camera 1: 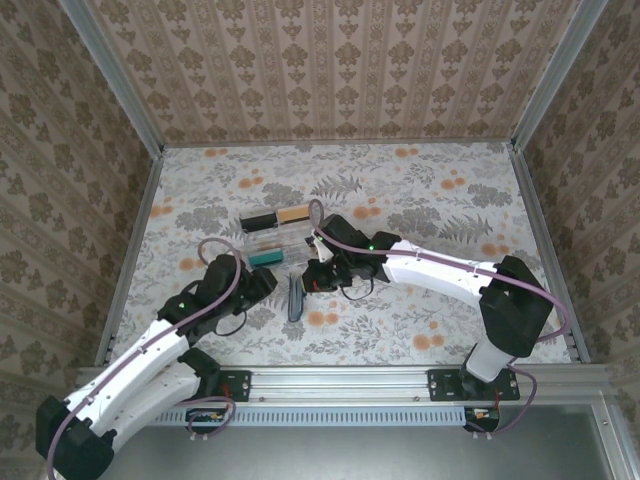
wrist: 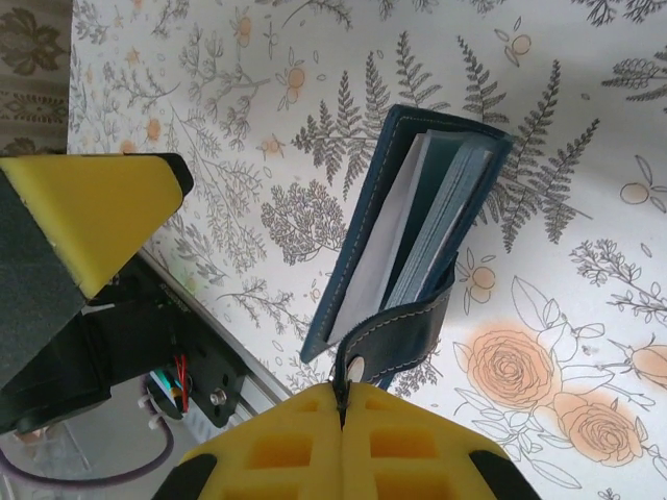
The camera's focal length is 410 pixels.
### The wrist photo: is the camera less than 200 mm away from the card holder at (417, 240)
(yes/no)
Yes

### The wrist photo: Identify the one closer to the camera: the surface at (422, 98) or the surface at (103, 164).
surface at (103, 164)

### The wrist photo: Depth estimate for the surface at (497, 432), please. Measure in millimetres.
196

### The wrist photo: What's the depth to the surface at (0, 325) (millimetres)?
90

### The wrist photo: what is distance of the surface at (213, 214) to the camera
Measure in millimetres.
309

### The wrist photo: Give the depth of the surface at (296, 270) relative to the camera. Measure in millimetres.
263

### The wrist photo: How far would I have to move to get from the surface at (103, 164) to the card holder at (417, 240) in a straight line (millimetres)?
87

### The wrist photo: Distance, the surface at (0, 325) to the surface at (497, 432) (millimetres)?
200

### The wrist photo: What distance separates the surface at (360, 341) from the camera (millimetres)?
91

